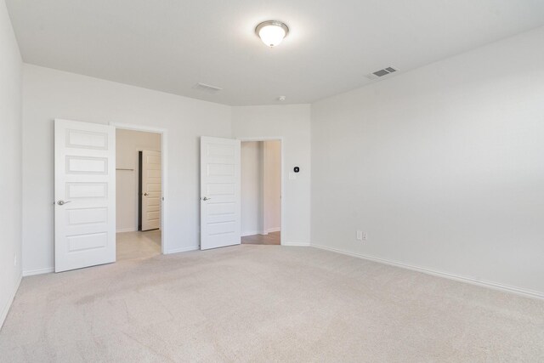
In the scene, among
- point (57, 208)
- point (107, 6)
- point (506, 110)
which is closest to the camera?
point (107, 6)

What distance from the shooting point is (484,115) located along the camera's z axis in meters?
3.05

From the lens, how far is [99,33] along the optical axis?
2738 mm

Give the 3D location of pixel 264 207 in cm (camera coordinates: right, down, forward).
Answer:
(-17, 61, 621)

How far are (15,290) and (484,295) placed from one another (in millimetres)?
4886

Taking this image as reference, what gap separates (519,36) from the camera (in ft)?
9.28

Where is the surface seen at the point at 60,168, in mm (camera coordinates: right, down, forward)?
(-2755, -166, 3510)

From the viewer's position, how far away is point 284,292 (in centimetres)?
286

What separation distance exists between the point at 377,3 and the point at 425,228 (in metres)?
2.70

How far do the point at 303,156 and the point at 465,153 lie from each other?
101 inches

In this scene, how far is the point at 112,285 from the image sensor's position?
3.05m

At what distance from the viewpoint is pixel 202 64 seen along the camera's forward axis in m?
3.45

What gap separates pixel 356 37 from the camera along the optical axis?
9.31 feet

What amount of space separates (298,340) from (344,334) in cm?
37

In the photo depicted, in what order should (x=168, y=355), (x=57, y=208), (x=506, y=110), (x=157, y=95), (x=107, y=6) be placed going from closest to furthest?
(x=168, y=355)
(x=107, y=6)
(x=506, y=110)
(x=57, y=208)
(x=157, y=95)

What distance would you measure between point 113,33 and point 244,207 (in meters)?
4.06

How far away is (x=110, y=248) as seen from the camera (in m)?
3.89

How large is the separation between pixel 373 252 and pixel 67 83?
4.98 m

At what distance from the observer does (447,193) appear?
3.32m

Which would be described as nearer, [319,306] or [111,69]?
[319,306]

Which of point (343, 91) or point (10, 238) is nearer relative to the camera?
point (10, 238)

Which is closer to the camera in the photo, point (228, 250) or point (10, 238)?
point (10, 238)

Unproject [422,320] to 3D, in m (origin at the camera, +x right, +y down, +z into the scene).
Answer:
(1.27, 1.17, 2.26)
